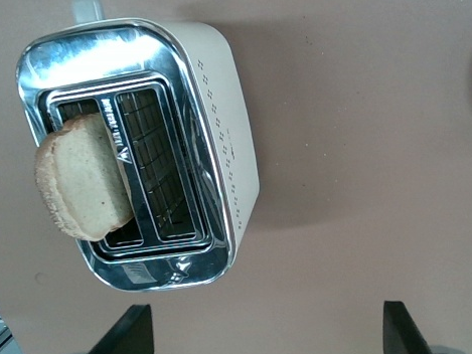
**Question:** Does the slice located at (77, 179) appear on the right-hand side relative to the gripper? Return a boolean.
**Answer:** False

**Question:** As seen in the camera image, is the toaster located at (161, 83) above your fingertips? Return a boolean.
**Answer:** True.

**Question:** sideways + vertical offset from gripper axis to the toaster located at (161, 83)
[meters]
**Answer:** You'd move 0.097 meters left and 0.113 meters up.

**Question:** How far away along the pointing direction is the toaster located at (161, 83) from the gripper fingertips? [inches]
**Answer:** About 6.2 inches, forward only.

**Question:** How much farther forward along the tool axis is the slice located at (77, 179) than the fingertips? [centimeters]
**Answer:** 15.7 centimeters in the pointing direction.

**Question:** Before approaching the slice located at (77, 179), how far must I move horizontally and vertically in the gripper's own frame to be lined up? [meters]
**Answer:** You'd move 0.168 meters left and 0.036 meters up.

